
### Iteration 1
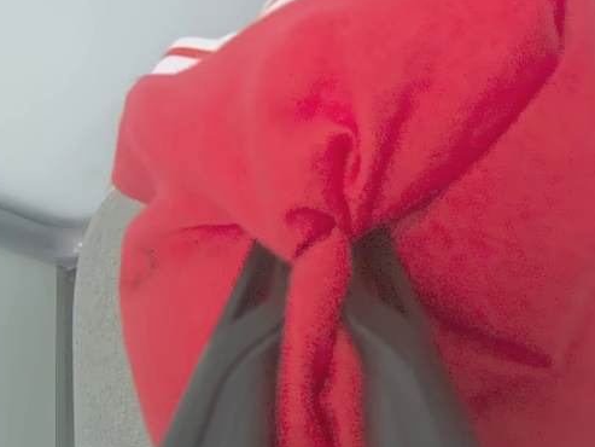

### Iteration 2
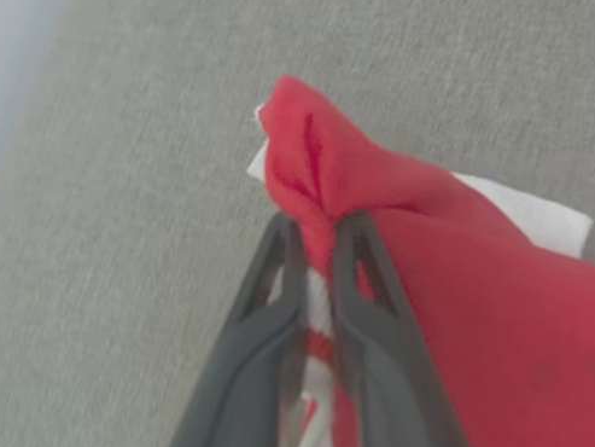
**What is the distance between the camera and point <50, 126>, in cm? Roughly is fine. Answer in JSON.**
{"result_cm": 34}

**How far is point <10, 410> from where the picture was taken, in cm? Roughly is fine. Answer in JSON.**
{"result_cm": 31}

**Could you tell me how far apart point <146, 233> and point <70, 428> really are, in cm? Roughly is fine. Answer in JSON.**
{"result_cm": 10}

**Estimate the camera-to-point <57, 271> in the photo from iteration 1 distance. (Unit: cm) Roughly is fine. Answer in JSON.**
{"result_cm": 83}

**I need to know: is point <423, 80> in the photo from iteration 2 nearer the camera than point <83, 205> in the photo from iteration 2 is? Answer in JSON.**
{"result": true}

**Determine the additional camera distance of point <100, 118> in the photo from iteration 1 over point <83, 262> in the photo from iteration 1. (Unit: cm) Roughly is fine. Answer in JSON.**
{"result_cm": 15}

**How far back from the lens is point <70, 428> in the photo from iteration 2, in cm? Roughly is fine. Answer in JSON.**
{"result_cm": 29}

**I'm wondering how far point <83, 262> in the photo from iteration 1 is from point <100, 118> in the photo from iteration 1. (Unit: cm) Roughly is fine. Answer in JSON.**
{"result_cm": 21}

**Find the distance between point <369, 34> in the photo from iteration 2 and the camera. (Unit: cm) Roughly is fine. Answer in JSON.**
{"result_cm": 27}

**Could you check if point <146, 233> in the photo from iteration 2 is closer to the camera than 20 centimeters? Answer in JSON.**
{"result": false}

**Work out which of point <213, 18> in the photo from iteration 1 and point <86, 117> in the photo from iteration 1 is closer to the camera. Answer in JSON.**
{"result": "point <213, 18> in the photo from iteration 1"}

